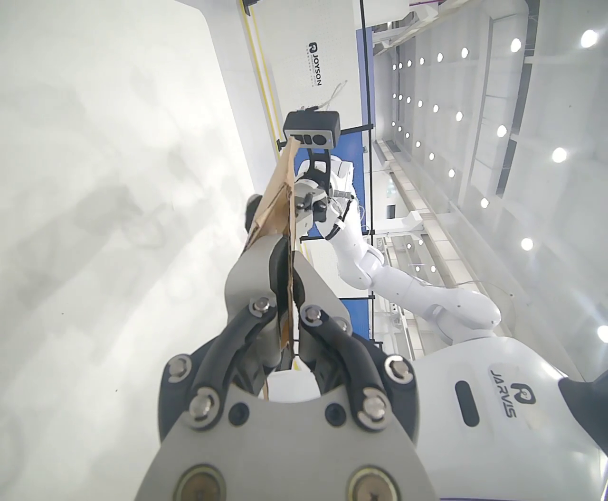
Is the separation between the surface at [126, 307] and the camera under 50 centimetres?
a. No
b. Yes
b
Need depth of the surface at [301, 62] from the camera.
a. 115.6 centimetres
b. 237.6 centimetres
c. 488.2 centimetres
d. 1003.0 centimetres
b
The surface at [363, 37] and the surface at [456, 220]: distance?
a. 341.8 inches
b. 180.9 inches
b
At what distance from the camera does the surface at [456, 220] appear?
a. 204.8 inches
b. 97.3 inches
a
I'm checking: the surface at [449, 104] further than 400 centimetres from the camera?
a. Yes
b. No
a
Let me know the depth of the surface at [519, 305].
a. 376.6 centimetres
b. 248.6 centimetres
a
